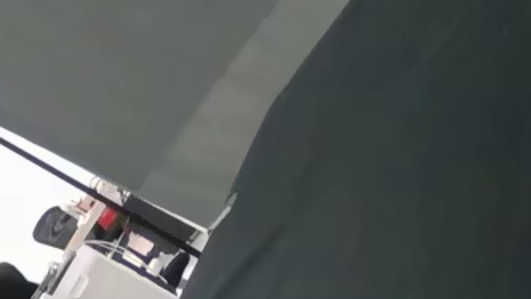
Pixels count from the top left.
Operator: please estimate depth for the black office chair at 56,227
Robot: That's 860.6cm.
